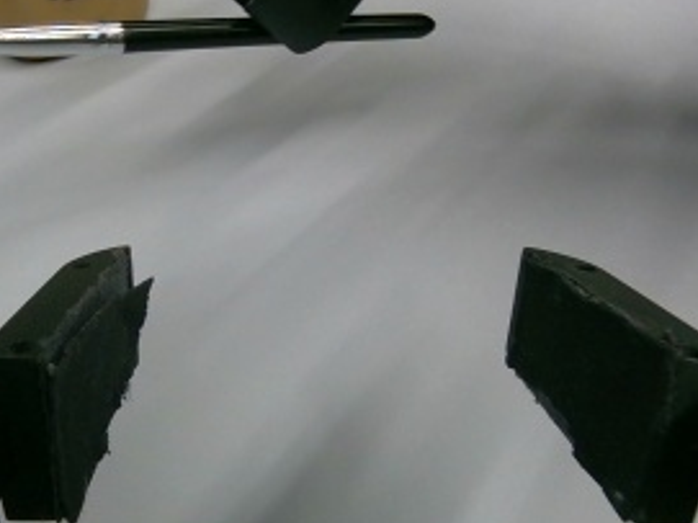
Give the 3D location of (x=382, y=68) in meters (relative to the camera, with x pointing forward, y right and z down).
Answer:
(0.276, 0.016, -0.095)

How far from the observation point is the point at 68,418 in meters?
0.067

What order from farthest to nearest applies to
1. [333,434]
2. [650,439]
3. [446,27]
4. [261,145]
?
[446,27]
[261,145]
[333,434]
[650,439]

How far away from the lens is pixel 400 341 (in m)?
0.185

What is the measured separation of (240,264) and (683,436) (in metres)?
0.141

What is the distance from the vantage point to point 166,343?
168 mm

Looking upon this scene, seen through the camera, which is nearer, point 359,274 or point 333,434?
point 333,434

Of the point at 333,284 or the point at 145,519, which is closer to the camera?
the point at 145,519

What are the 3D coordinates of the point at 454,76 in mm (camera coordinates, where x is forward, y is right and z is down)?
(281, 51, -91)

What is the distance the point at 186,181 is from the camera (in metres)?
0.210

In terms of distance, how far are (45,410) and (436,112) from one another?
0.230 m

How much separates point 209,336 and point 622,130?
21.5cm

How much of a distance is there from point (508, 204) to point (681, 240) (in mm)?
68

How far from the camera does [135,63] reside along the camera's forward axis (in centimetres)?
24.9

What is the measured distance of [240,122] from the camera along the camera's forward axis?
0.772ft

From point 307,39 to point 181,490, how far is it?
0.408 feet

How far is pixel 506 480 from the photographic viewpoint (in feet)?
0.536

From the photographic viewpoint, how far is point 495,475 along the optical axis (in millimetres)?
164

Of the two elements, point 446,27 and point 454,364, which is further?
point 446,27

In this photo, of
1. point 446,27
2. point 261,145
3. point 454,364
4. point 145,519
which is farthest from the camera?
point 446,27

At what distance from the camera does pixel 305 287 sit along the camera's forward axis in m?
0.190

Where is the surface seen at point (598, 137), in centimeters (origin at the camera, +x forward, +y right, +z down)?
(26.9, 11.2, -5.6)

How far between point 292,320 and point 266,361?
0.056 feet
